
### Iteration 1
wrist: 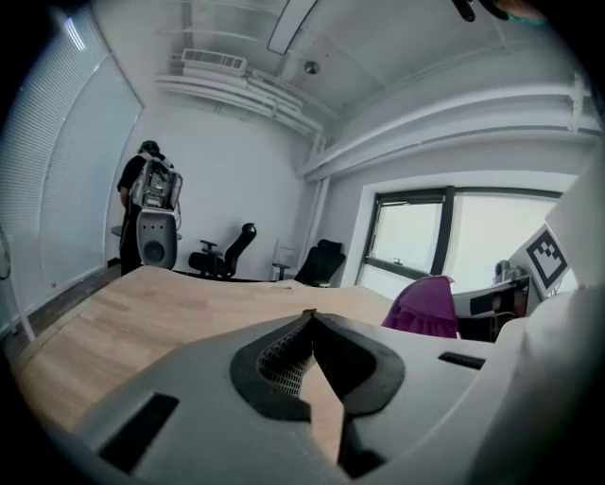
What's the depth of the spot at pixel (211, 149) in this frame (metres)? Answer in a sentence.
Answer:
The distance between the lens and the spot at pixel (211, 149) is 1.63 m.
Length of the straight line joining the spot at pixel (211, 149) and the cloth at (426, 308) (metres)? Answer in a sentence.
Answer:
The 3D distance between the spot at pixel (211, 149) and the cloth at (426, 308) comes to 2.58 m.

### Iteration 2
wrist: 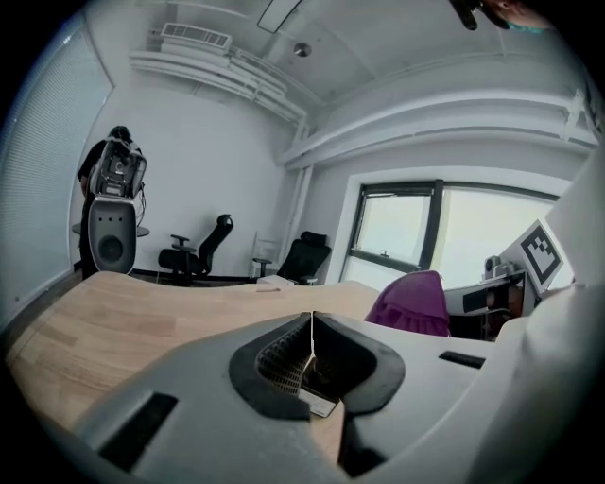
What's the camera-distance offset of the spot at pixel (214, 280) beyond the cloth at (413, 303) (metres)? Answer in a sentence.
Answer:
Depth-wise, the spot at pixel (214, 280) exceeds the cloth at (413, 303) by 1.67 m.
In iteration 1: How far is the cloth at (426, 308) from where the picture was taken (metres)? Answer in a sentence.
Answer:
Relative to the camera, the cloth at (426, 308) sits at a depth of 0.13 m.
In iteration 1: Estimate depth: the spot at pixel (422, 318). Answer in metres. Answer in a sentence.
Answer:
The spot at pixel (422, 318) lies at roughly 0.13 m from the camera.

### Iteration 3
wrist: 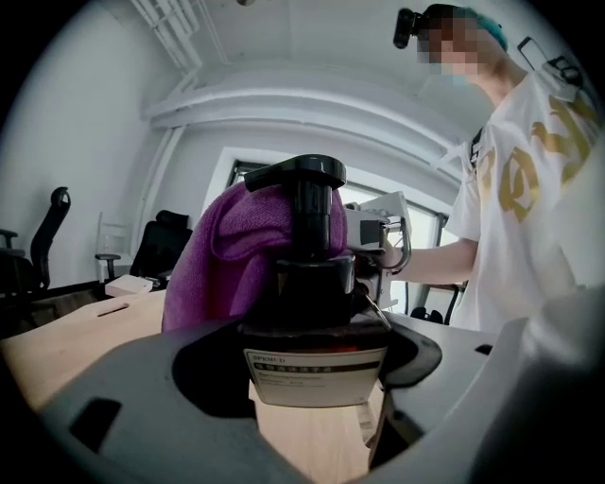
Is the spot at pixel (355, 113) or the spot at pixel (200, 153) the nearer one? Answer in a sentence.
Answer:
Between the spot at pixel (200, 153) and the spot at pixel (355, 113), the nearer to the camera turns out to be the spot at pixel (355, 113).
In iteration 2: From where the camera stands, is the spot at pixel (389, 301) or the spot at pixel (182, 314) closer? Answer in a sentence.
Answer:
Of the spot at pixel (389, 301) and the spot at pixel (182, 314), the shallower in depth is the spot at pixel (389, 301).
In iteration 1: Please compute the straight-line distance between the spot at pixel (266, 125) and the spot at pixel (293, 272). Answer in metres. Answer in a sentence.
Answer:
In the real scene, the spot at pixel (266, 125) and the spot at pixel (293, 272) are separated by 2.45 m, point to point.
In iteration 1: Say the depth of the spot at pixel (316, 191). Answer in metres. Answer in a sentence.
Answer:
The spot at pixel (316, 191) is at a depth of 2.14 m.
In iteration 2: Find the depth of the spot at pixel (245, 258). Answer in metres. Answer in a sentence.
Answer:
The distance between the lens and the spot at pixel (245, 258) is 2.04 m.
